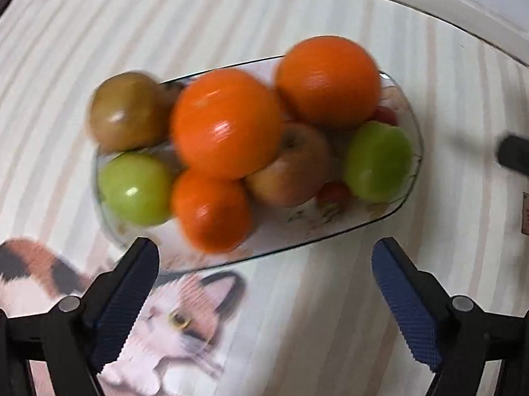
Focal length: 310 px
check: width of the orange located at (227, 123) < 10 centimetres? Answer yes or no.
yes
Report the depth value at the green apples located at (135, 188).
195 millimetres from the camera.
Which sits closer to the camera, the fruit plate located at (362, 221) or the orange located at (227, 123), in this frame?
The closer one is the orange.
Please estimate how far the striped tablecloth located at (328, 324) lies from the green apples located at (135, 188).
Best guess: 182 millimetres.
